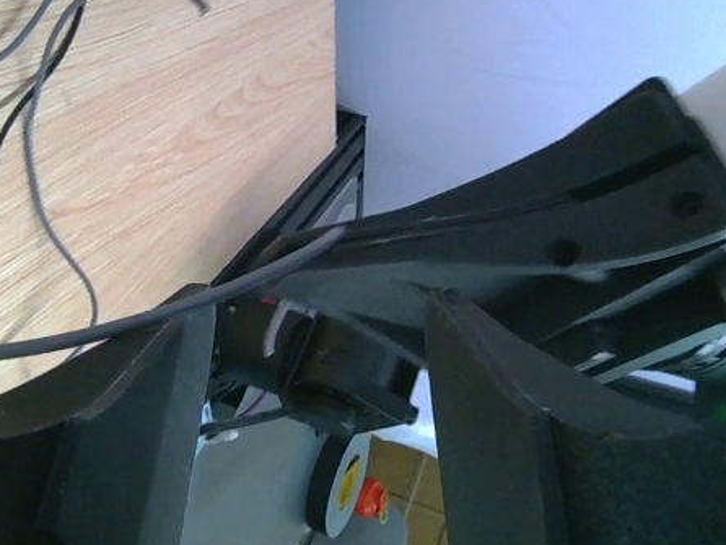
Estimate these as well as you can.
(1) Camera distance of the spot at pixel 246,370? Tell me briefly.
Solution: The spot at pixel 246,370 lies at roughly 46.6 cm from the camera.
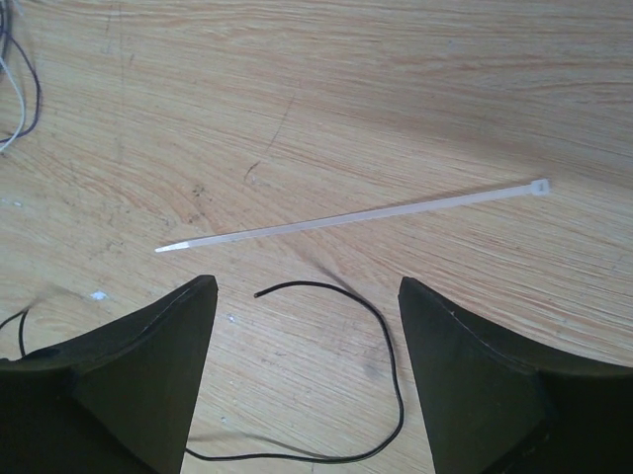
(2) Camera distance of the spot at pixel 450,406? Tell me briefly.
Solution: The spot at pixel 450,406 lies at roughly 9.7 cm from the camera.
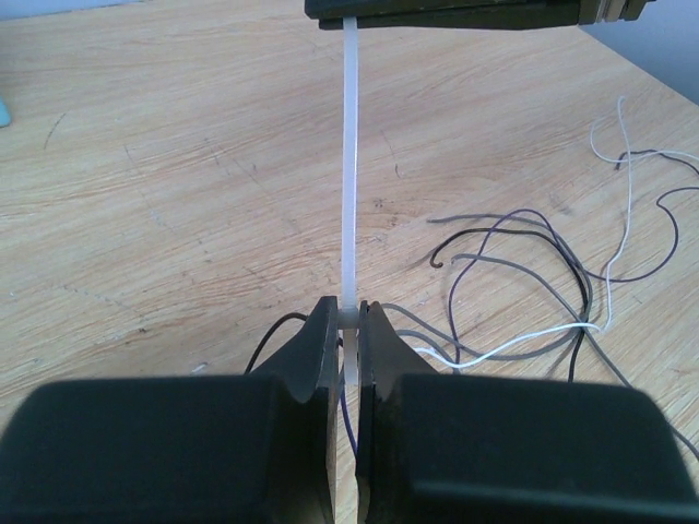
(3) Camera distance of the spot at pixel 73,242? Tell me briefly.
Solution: The spot at pixel 73,242 lies at roughly 27.5 cm from the camera.
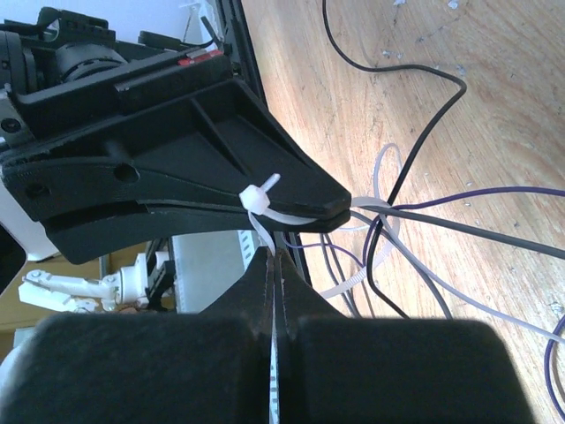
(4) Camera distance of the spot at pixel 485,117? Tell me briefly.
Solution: The spot at pixel 485,117 lies at roughly 18.0 cm from the camera.
